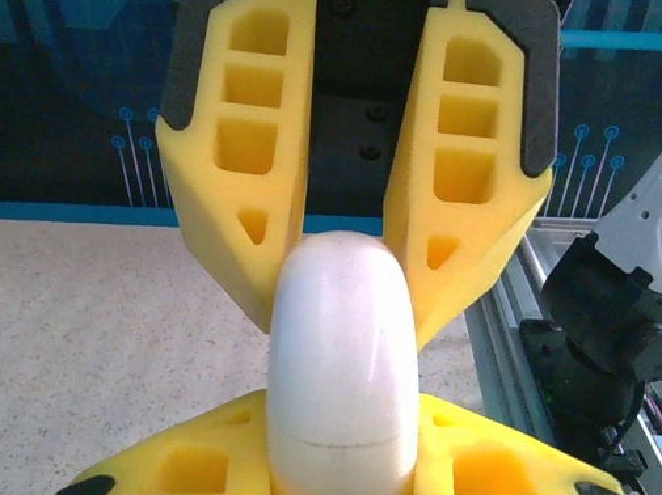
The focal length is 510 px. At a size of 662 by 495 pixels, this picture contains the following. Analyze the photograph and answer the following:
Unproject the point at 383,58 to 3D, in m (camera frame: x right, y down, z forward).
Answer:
(0.014, -0.049, 0.131)

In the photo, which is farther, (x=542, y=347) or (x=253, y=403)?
(x=542, y=347)

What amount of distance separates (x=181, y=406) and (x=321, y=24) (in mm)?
379

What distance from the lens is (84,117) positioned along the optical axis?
25.87 inches

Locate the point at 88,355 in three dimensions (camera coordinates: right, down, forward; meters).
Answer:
(-0.226, 0.101, 0.477)

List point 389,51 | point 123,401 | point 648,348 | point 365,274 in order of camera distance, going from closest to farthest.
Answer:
point 365,274, point 389,51, point 648,348, point 123,401

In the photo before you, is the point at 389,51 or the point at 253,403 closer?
the point at 253,403

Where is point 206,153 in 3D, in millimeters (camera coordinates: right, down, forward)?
(-21, -16, 87)

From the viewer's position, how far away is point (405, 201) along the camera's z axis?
0.089 m

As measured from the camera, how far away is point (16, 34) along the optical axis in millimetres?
605

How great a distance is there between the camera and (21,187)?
724mm

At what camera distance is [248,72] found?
0.093 m

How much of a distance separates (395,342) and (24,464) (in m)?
0.429

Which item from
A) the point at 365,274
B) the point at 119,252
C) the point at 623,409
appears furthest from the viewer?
the point at 119,252

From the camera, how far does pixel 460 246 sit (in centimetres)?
8.5

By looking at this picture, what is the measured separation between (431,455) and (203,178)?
55mm

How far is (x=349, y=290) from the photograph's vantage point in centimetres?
6.6

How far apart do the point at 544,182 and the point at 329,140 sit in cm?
7.7

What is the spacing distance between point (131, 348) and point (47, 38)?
1.305ft

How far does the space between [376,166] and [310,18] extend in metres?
0.069

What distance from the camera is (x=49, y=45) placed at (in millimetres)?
610

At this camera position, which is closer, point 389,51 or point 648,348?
point 389,51

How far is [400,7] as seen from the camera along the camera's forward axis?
12.0 centimetres
